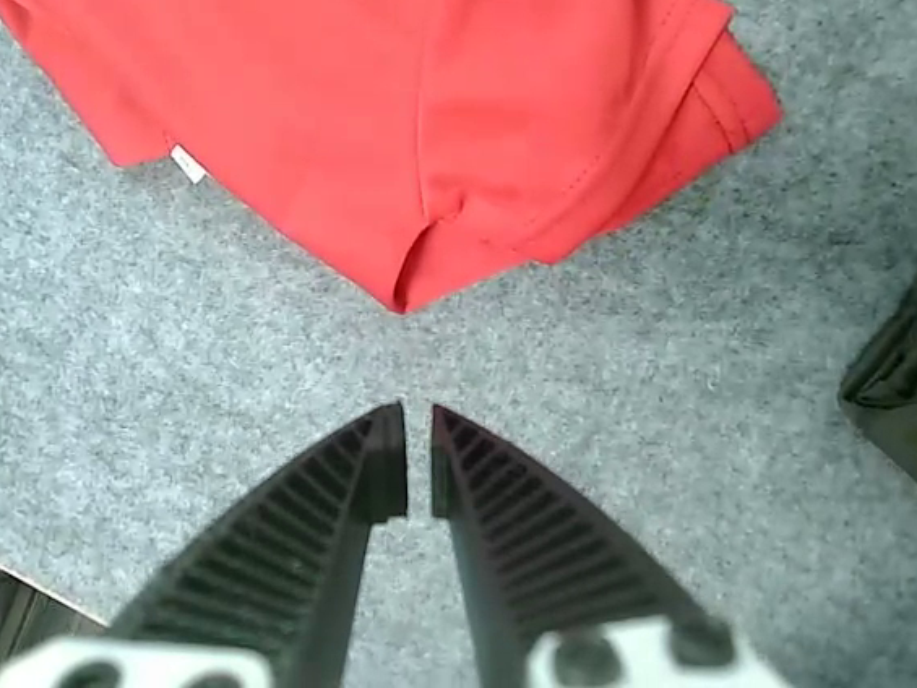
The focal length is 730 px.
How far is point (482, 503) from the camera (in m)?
0.105
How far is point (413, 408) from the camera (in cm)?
25.7
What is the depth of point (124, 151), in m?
0.248
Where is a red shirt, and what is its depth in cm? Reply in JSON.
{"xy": [369, 70], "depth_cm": 20.5}
